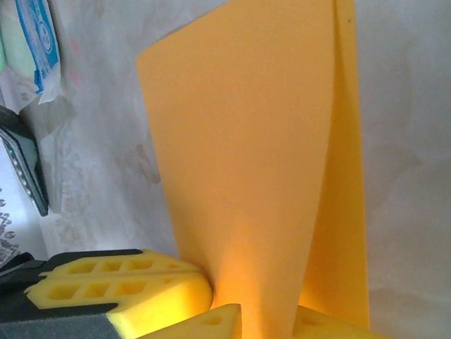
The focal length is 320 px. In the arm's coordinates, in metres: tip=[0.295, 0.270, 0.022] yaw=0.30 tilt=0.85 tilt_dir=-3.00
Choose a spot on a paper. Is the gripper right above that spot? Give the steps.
Paper: pixel (245, 90)
Going straight down, the gripper lands at: (287, 305)
Offset right in the image ≈ -0.018 m
Offset up in the image ≈ 0.063 m
Image right, in the arm's axes = (cos(yaw), sin(yaw)) = (cos(0.30), sin(0.30)) = (0.955, 0.296)
Image up, in the arm's axes = (-sin(yaw), cos(yaw)) = (-0.296, 0.955)
Move = offset right × image right + offset up × image up = -0.018 × (0.955, 0.296) + 0.063 × (-0.296, 0.955) = (-0.036, 0.055) m
Goal = tip + move = (0.295, 0.270) + (-0.036, 0.055) = (0.259, 0.325) m
Length of the move = √((-0.036)² + 0.055²) = 0.066 m
Lined up (within 0.02 m)? 0.066 ≥ 0.02, so no
